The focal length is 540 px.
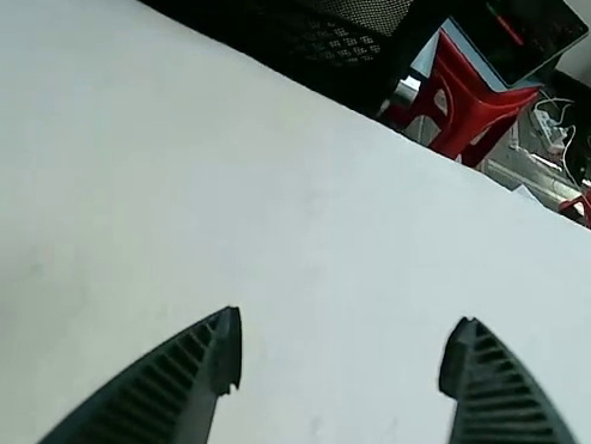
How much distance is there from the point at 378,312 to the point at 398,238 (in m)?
0.06

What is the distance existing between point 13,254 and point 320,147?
225 millimetres

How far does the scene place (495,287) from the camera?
0.40 meters

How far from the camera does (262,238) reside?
1.156 feet

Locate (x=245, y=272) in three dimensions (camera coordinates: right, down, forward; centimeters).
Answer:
(-3.1, 3.1, 33.5)

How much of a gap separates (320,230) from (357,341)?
8.0 centimetres

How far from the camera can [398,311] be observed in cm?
36.0

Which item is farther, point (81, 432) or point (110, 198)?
point (110, 198)

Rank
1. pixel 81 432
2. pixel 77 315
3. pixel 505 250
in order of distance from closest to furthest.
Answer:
pixel 81 432 → pixel 77 315 → pixel 505 250

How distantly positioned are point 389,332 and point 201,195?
0.15m

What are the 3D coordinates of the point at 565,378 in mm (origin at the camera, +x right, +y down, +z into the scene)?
(184, 107, 383)

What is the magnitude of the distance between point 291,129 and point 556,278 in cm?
23.2

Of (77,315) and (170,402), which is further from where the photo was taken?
(77,315)

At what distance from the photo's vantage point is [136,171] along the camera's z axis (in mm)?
347

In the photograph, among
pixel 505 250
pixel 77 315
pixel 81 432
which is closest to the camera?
pixel 81 432

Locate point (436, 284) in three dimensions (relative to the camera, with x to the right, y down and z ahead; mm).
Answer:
(97, 43, 383)

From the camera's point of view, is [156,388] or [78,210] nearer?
[156,388]

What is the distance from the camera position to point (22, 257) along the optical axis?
291mm

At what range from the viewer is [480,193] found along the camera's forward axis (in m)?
0.45

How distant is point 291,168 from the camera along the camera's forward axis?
0.39m

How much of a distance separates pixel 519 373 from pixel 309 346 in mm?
223

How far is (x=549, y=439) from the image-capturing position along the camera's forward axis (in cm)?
9.0

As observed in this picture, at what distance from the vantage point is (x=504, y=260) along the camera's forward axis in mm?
418
